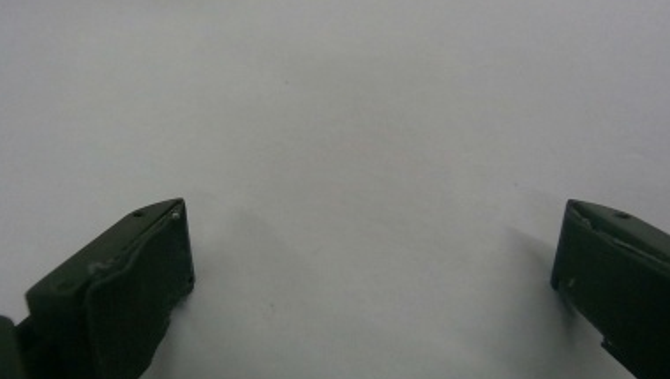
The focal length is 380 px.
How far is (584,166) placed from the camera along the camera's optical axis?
11.5 centimetres

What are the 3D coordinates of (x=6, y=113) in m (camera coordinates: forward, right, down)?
(0.124, -0.107, -0.025)

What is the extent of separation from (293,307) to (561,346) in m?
0.066

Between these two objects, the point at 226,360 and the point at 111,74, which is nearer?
the point at 226,360

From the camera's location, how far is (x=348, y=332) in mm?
93

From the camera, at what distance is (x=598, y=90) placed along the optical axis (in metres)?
0.128

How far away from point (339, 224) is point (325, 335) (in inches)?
1.15

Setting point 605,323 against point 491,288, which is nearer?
point 605,323

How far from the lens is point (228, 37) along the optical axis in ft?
0.458

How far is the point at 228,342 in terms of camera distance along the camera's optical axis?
92 millimetres

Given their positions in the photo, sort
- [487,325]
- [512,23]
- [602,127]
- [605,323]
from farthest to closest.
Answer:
[512,23] → [602,127] → [487,325] → [605,323]

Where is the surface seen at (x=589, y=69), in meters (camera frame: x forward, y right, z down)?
(0.133, 0.089, -0.042)

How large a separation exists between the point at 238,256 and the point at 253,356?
25mm

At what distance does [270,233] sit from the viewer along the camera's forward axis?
10.5cm

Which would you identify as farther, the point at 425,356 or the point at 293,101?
the point at 293,101

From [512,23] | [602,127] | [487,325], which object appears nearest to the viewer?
[487,325]

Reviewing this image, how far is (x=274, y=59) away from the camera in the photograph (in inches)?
5.29

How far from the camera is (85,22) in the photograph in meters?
0.144

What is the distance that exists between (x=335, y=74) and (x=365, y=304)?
0.077 m

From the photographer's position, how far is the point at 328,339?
92 millimetres

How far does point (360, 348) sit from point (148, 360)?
0.151ft

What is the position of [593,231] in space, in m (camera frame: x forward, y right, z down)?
(0.072, 0.049, 0.008)
